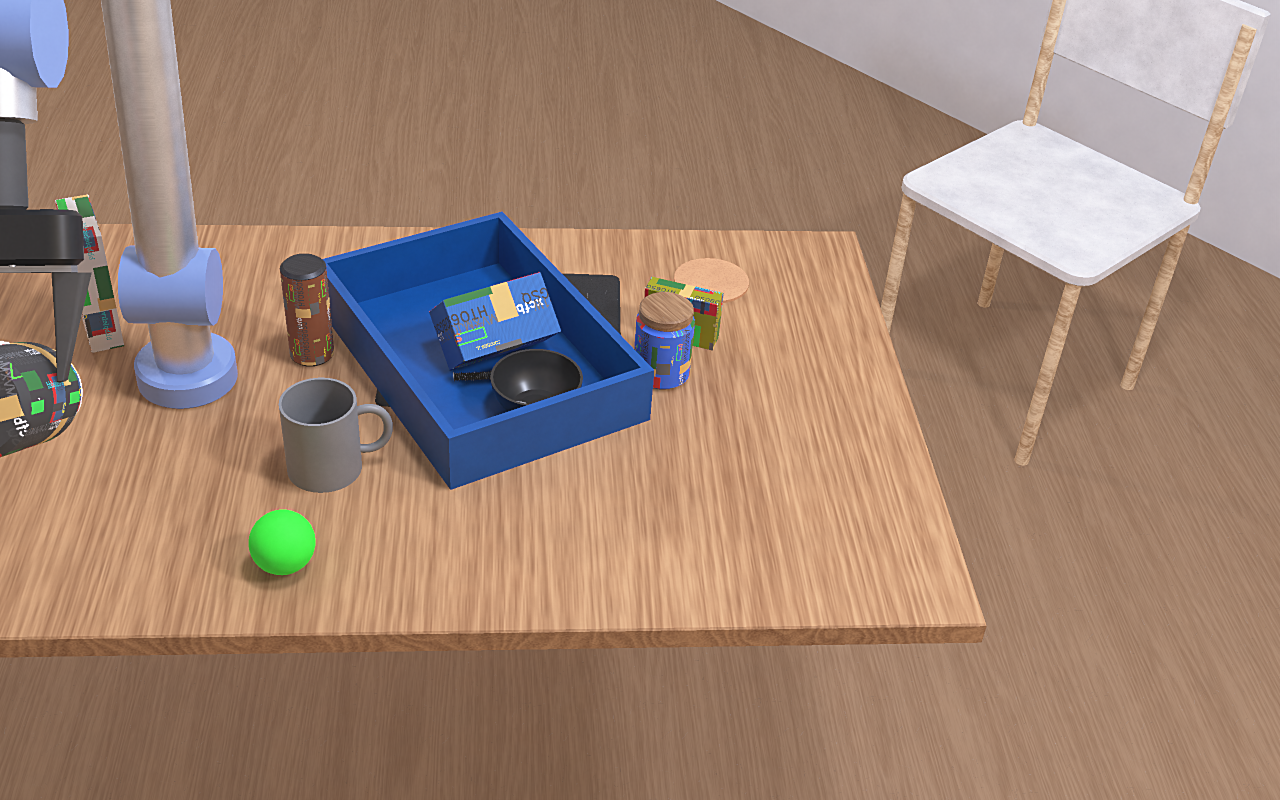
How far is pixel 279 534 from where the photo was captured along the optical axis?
1.47 metres

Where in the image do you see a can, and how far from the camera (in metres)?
[307,309], 1.720 metres

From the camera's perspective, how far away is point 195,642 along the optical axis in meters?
1.45

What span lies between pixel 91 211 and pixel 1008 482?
5.964 feet

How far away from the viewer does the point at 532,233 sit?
6.669 ft

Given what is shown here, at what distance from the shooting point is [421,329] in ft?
6.05

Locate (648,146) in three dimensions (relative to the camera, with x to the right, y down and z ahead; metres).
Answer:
(0.022, -0.656, 3.802)

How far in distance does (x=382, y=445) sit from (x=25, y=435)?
550 millimetres

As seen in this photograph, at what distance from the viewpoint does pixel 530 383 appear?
1756 mm

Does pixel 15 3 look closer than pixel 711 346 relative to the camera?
Yes

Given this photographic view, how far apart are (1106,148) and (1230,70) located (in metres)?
1.05

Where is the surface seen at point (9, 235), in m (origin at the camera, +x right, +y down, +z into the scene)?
(-0.486, -0.127, 1.133)

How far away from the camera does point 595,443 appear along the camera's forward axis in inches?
66.85

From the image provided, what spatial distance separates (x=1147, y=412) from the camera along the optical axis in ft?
10.04

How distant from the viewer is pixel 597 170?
12.118 ft

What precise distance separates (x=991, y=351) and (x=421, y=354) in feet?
5.69

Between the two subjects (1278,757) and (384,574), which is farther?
(1278,757)

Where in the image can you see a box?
[494,321]
